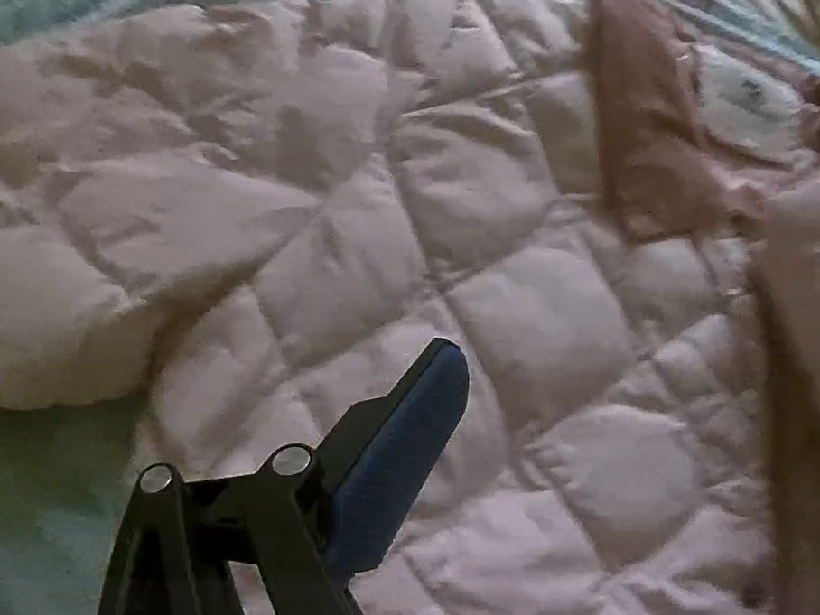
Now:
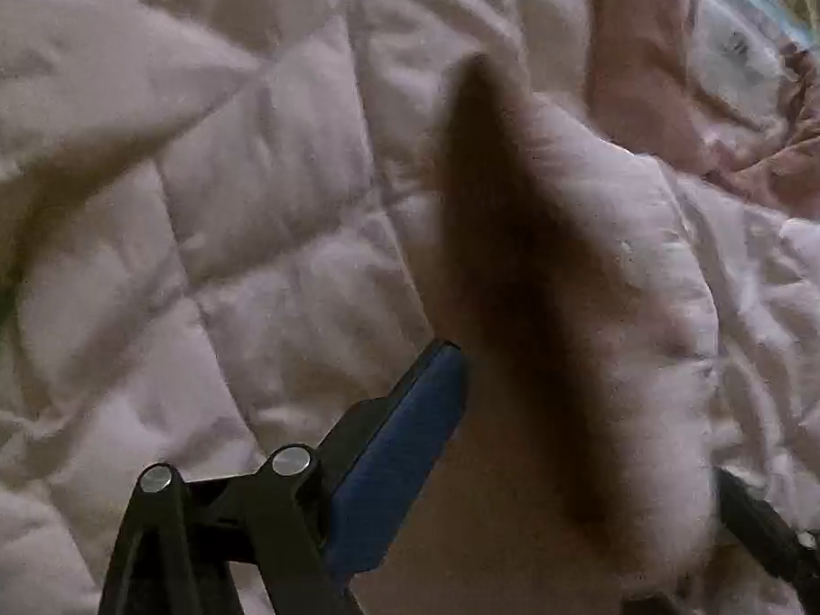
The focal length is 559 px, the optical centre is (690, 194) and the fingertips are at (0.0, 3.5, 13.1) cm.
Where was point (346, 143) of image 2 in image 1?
[400, 250]
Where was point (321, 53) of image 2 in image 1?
[368, 183]
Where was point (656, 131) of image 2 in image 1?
[676, 190]
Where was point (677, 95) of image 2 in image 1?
[693, 153]
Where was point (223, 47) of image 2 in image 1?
[288, 191]
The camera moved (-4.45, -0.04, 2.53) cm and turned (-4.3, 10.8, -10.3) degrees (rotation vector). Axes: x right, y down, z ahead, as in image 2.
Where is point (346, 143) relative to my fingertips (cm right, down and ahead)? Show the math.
Same point in image 1: (400, 250)
Lens distortion: significant, but it mostly cancels in the depth
With the camera's turn undone = (400, 250) rotated by (4.3, -10.8, 10.3) degrees = (248, 143)
Shift in x = 248 - 346 = -98 px
Pixels from centre = 248 - 690 = -442 px
Depth = (focal length * move right - pixels from centre * move ahead) / shift = (559 * (-4.45) - (-442) * 2.53) / (-98) = (-2487.55 - (-1118.26)) / (-98) = -1369.29 / (-98) = 14.0 cm
Right of the camera: about -10.0 cm
Down from the camera: about -1.5 cm
From the fingertips = (right, down, depth) - fingertips = (-10.0, -1.5, 14.0) - (0.0, 3.5, 13.1) = (-10.0, -5.0, 0.9) cm
Is that point where the fingertips would close? no
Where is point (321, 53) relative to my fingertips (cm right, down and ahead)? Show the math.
Same point in image 1: (368, 183)
Lens distortion: too large to triangulate
Depth: about 14.5 cm
Right of the camera: about -11.7 cm
Down from the camera: about -4.5 cm
From the fingertips = (right, down, depth) - fingertips = (-11.7, -4.5, 14.5) - (0.0, 3.5, 13.1) = (-11.7, -8.0, 1.4) cm
Is that point where the fingertips would close? no
